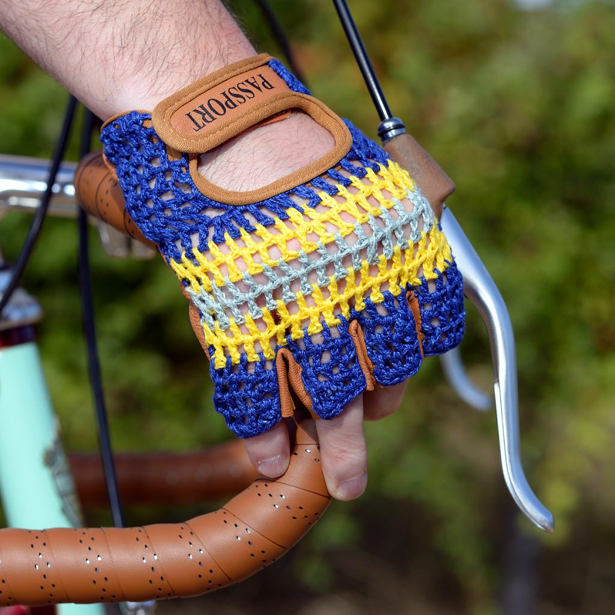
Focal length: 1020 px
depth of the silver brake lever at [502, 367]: 419 mm
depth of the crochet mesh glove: 383 mm
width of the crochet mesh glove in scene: 100 mm
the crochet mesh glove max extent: 141 mm
